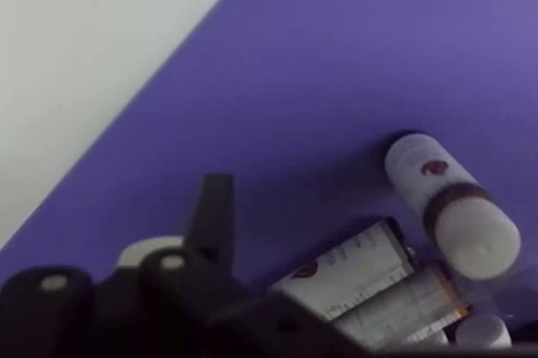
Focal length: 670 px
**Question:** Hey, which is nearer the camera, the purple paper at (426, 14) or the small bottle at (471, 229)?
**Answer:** small bottle

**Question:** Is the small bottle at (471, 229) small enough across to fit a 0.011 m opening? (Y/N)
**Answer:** N.

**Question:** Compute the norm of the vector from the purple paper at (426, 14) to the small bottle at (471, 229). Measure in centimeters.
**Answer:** 9.1

